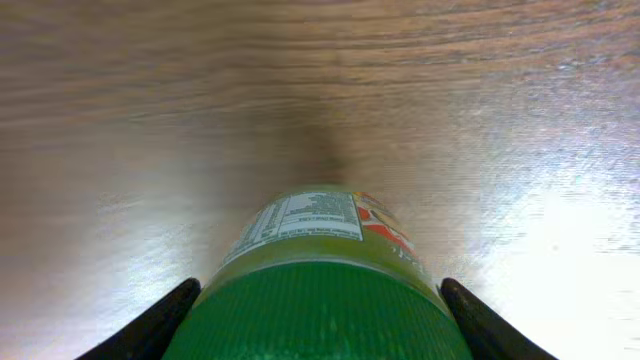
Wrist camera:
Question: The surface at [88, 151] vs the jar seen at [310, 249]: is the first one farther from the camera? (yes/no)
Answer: yes

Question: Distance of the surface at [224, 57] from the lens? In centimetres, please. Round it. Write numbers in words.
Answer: thirteen centimetres

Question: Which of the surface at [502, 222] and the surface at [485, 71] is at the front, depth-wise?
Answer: the surface at [485, 71]

